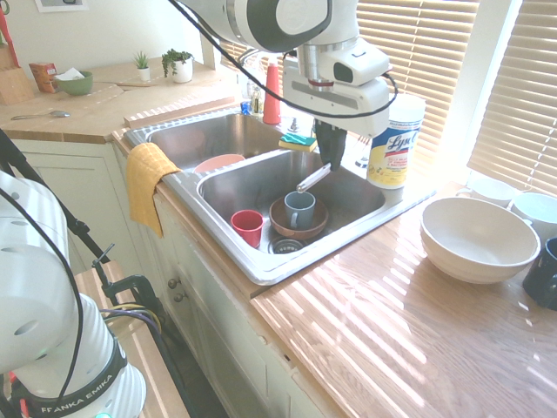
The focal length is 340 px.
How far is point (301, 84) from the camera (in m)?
0.545
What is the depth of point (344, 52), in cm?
44.2
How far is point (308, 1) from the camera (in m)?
0.370
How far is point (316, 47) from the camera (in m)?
0.447
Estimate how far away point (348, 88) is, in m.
0.462
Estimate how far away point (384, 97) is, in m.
0.457
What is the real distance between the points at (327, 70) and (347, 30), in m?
0.052
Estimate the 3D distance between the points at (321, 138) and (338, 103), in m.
0.092
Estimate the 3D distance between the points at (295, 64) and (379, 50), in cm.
13.4
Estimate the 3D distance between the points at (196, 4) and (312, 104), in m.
0.214
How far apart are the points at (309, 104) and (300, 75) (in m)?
0.046
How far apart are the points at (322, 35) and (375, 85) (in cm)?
9.3
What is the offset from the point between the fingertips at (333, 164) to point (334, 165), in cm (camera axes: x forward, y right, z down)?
-1.6, -0.1, 0.5
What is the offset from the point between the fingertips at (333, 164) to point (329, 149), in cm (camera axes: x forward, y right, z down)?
-2.2, -1.1, -2.3
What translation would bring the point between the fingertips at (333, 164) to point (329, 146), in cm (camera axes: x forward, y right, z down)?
-2.5, -1.1, -2.6
